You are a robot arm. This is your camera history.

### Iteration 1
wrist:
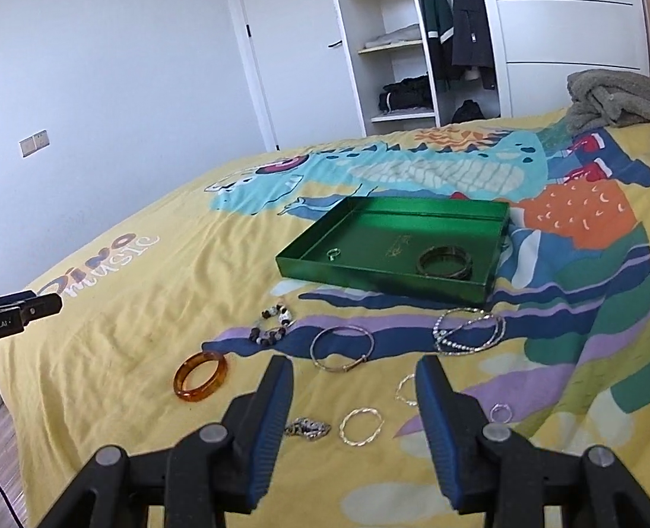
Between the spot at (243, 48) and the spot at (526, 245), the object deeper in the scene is the spot at (243, 48).

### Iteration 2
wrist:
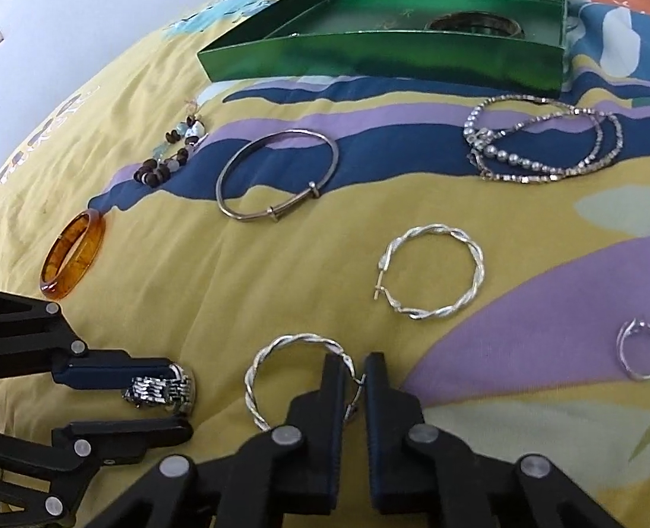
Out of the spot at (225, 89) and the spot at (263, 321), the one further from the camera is the spot at (225, 89).
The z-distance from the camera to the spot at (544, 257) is 109 millimeters.
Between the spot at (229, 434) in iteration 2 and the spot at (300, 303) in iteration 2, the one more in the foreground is the spot at (229, 434) in iteration 2.
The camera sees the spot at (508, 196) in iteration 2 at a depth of 131 millimeters.
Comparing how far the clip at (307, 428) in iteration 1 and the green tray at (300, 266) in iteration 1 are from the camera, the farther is the green tray.
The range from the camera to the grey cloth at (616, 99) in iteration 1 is 552 millimeters.
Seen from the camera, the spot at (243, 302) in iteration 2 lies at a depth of 147 millimeters.
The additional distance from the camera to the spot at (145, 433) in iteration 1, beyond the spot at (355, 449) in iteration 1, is 67 millimeters.
